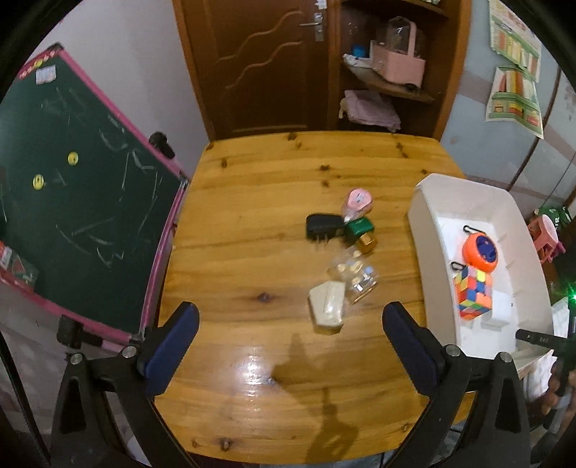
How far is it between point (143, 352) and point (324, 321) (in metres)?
0.217

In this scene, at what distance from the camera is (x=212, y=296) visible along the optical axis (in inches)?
11.72

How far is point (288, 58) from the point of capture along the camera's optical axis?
95.9cm

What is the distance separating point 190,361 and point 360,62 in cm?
127.8

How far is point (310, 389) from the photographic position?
224 millimetres

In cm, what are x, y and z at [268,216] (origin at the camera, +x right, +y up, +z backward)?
(-3.3, 4.0, -37.0)

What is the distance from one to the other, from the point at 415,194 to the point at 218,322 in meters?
0.351

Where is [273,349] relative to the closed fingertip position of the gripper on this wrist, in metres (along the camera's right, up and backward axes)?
(-0.019, -0.103, -0.125)

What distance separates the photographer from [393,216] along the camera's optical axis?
1.166ft

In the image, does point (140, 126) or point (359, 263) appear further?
point (140, 126)

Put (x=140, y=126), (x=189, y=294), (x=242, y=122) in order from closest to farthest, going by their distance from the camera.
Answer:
(x=189, y=294), (x=140, y=126), (x=242, y=122)

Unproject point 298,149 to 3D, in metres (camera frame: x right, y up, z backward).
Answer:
(0.023, 0.205, -0.472)

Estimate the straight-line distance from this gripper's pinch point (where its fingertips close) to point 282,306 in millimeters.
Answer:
165

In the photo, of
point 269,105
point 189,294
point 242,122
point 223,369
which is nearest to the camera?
point 223,369

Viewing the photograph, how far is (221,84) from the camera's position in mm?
1089

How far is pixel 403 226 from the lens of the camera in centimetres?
34.2

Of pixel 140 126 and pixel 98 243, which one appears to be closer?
pixel 98 243

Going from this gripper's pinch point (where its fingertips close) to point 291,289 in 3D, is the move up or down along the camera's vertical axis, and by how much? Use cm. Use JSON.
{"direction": "down", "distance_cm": 3.3}

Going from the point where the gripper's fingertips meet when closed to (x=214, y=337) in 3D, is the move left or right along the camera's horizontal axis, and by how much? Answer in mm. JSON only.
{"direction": "left", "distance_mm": 100}

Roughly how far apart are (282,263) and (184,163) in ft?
3.648

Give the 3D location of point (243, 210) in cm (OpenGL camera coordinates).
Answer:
(-7.9, 5.2, -38.1)

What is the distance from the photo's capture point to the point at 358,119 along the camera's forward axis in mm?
925

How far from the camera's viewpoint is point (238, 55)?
3.055 ft

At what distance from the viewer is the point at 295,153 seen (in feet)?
1.517

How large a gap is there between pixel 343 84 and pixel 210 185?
3.821 feet

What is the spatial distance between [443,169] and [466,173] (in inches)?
27.73

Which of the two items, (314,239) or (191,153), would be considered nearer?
(314,239)
